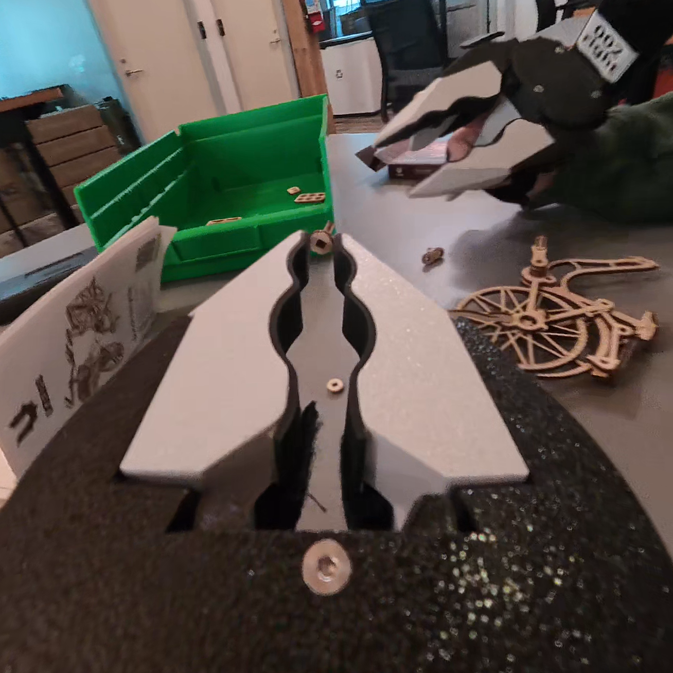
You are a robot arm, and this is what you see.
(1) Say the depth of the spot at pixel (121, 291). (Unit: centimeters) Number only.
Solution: 26.4
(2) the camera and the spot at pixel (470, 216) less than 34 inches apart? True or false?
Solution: True.
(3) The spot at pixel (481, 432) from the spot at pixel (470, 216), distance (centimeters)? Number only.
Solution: 34.3
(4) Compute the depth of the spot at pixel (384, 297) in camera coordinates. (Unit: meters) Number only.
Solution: 0.102
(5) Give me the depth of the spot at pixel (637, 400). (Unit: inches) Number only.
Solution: 7.8
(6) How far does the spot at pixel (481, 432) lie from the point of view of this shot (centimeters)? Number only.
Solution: 7.4
